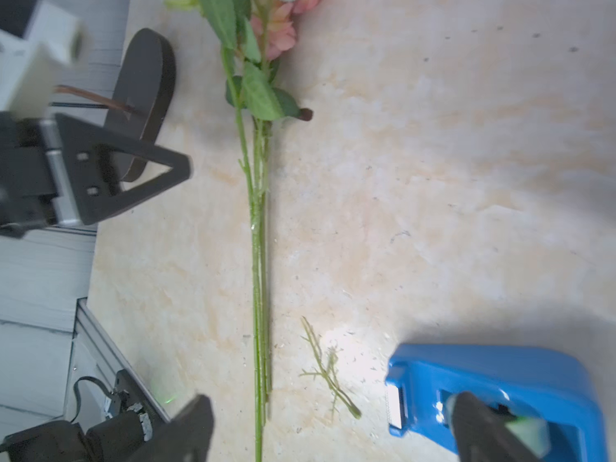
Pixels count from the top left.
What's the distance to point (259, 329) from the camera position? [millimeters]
299 millimeters

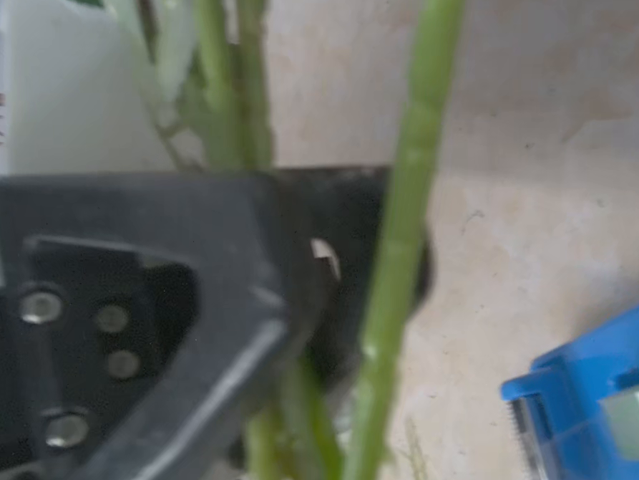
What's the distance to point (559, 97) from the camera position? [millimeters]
178 millimeters

